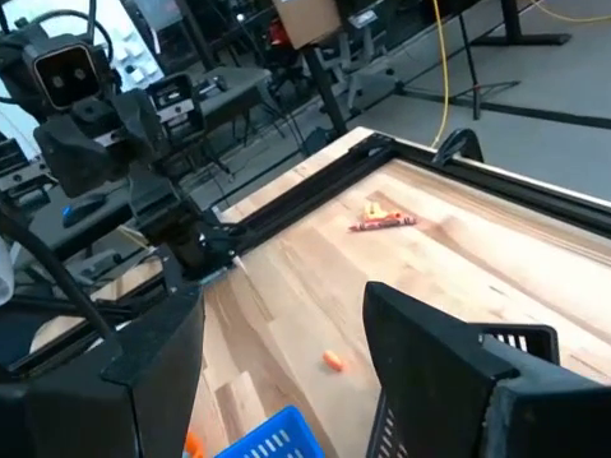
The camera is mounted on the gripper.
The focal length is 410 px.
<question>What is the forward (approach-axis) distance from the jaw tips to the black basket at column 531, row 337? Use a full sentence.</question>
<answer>To be level with the black basket at column 531, row 337, the gripper must still advance 15.6 cm.</answer>
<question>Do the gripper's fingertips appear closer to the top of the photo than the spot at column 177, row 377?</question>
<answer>Yes.</answer>
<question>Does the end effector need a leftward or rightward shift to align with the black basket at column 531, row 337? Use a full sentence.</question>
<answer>From the hand's current position, the black basket at column 531, row 337 is to the right.</answer>
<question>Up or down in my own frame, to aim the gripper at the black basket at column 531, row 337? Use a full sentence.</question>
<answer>In the gripper frame, the vertical direction toward the black basket at column 531, row 337 is down.</answer>
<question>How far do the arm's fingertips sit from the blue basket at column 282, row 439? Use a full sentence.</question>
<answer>Measured at the fingertips, my distance to the blue basket at column 282, row 439 is 27.7 cm.</answer>
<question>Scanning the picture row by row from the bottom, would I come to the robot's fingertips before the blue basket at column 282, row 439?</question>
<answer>No.</answer>
